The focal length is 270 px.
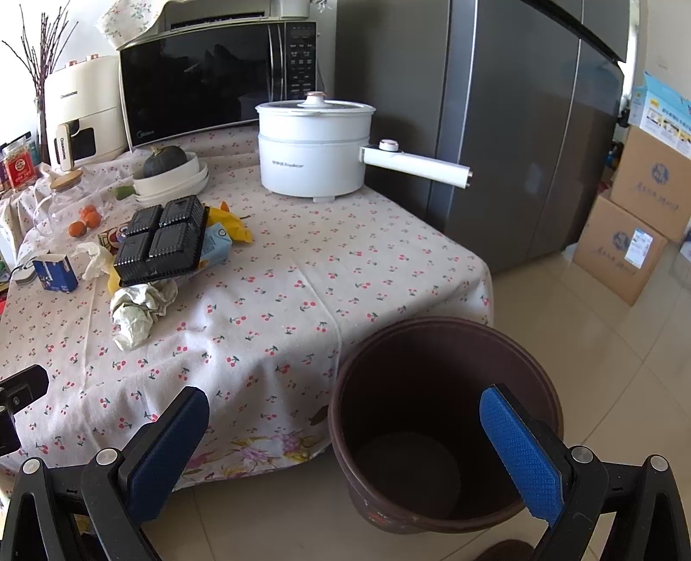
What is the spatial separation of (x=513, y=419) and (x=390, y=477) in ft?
1.394

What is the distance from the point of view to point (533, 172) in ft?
2.246

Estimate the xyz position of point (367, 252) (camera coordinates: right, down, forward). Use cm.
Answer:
(2.9, -4.9, 40.4)

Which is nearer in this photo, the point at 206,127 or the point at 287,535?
the point at 287,535

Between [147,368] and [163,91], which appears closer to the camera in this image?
[147,368]

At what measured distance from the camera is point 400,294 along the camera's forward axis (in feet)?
1.135

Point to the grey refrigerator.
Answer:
(497, 130)

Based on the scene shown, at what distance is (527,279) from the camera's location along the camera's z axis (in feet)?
2.816

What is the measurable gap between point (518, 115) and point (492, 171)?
165 millimetres

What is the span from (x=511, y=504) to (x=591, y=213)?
1109 millimetres

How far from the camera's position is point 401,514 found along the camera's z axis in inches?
7.72

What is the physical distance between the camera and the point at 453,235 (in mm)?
647

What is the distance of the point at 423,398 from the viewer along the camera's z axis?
0.443 metres

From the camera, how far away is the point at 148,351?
0.263 metres

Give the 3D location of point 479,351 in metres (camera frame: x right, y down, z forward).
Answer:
(0.170, 0.079, 0.361)

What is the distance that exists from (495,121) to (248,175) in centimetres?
55.4

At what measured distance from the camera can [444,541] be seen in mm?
371

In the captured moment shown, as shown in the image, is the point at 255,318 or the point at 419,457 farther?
the point at 419,457
